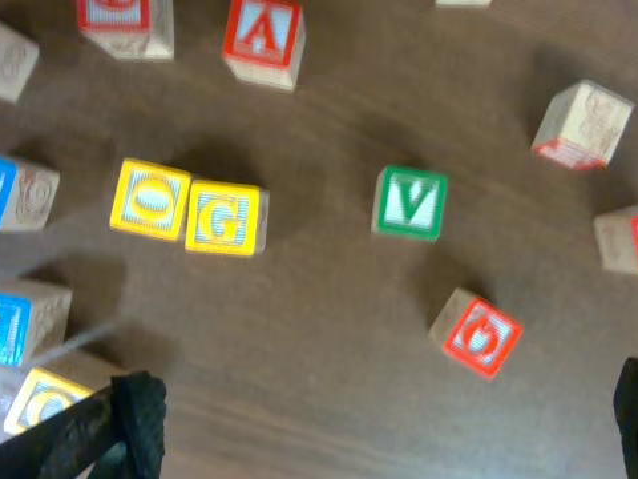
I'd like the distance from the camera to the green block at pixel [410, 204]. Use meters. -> 0.202 m
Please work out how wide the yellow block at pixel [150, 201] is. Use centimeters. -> 3.1 cm
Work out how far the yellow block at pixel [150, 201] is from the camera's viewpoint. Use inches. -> 7.7 in
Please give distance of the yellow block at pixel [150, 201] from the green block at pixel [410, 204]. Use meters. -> 0.119 m
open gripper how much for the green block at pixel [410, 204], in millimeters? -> 32 mm
